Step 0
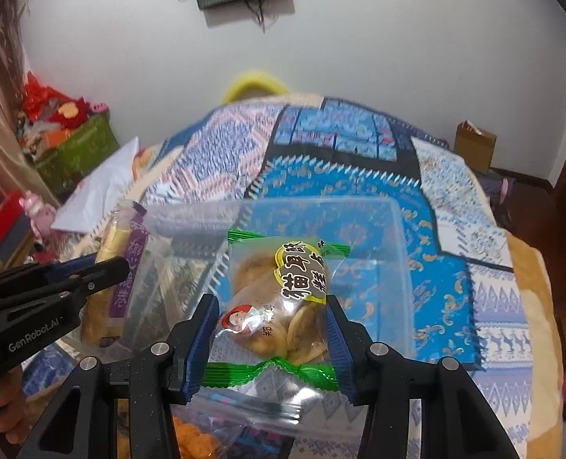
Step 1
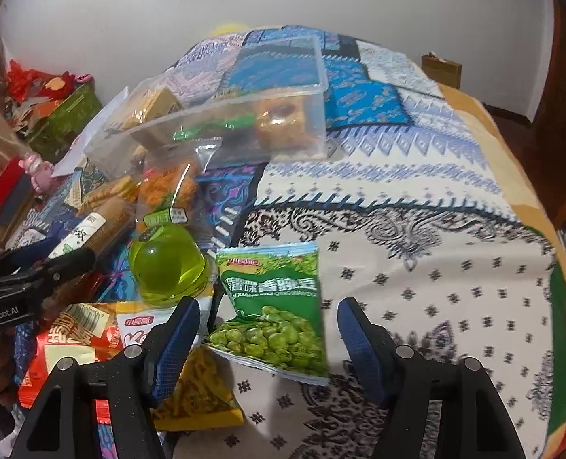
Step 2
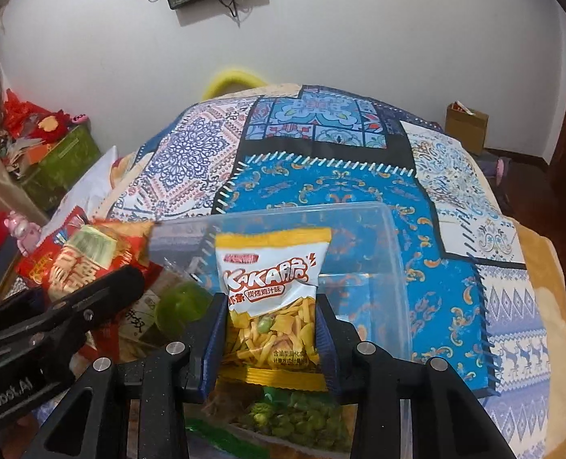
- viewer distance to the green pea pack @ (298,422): 84 millimetres.
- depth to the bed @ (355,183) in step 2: 260 millimetres.
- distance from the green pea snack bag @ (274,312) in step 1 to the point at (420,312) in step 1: 76 millimetres.
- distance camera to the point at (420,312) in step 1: 110 millimetres.
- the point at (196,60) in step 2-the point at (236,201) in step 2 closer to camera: The point at (236,201) in step 2.
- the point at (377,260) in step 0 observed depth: 225 millimetres.
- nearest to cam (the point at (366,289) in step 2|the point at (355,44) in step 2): The point at (366,289) in step 2.
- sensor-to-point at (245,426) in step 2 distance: 86 millimetres.
